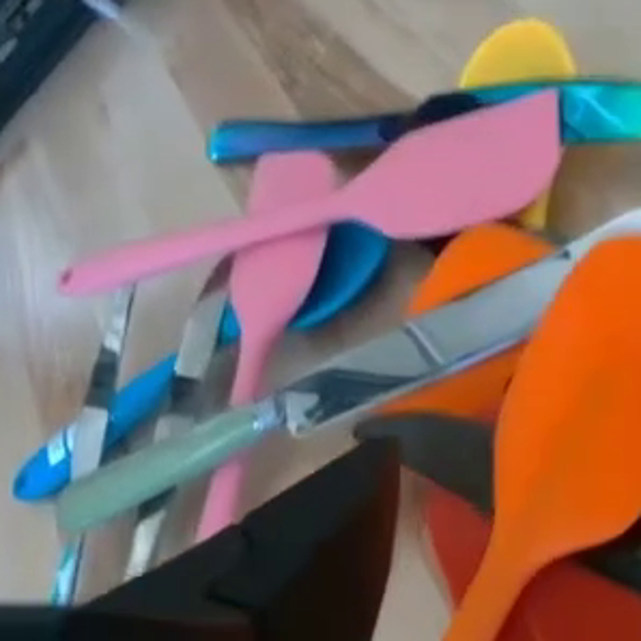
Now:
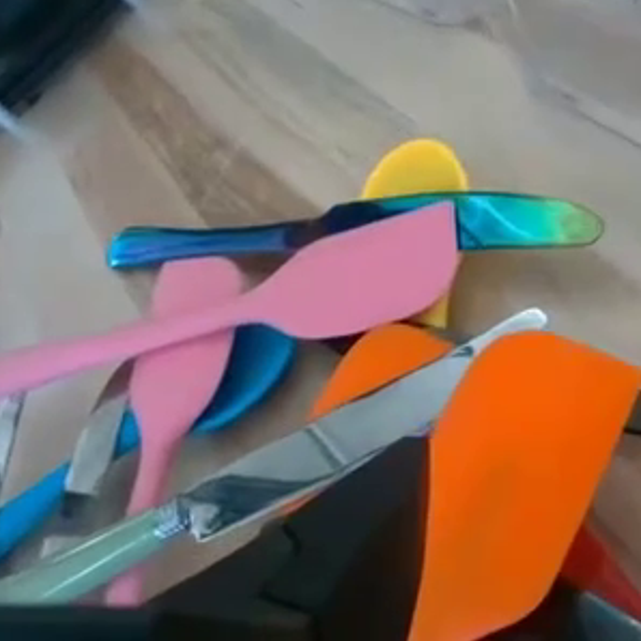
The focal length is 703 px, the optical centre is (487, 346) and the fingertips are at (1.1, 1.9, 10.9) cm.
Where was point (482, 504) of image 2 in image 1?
[577, 418]
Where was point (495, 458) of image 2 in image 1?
[592, 370]
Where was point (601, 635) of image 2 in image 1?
out of view
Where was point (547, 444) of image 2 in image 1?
out of view
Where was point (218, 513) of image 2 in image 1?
[321, 403]
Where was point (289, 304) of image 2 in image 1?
[382, 201]
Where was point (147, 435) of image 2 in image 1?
[246, 330]
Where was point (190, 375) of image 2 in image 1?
[286, 271]
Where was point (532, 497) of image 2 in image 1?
[631, 415]
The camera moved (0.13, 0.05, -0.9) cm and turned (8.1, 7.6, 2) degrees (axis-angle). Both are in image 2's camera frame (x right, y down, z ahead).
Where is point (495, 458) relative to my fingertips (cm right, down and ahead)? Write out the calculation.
In image 1: (592, 370)
Lens distortion: small
Without the rotation = (592, 370) rotated by (-8.1, -7.6, -2) degrees = (501, 468)
Disparity in y = 468 - 458 = 10 px
Pixels from centre = 468 - 346 = 122 px
Depth = (focal length * move down - pixels from centre * move ahead) / disparity = (703 * 0.05 - 122 * (-0.9)) / 10 = (35.15 - (-109.8)) / 10 = 144.95 / 10 = 14.5 cm
Right of the camera = (x - centre x) * depth / focal length = (495 - 487) * 14.5 / 703 = 0.2 cm
Down from the camera = (y - centre y) * depth / focal length = (458 - 346) * 14.5 / 703 = 2.3 cm
Offset = (right, down, depth) - fingertips = (0.2, 2.3, 14.5) - (1.1, 1.9, 10.9) = (-0.9, 0.4, 3.6) cm
Between the fingers? no
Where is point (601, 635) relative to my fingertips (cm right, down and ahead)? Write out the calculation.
In image 1: out of view, so can't triangulate
Depth by eye ≈ 14.0 cm
Right of the camera = (x - centre x) * depth / focal length = (601 - 487) * 14.0 / 703 = 2.3 cm
Down from the camera = (y - centre y) * depth / focal length = (635 - 346) * 14.0 / 703 = 5.8 cm
Offset = (right, down, depth) - fingertips = (2.3, 5.8, 14.0) - (1.1, 1.9, 10.9) = (1.2, 3.9, 3.1) cm
Between the fingers? no
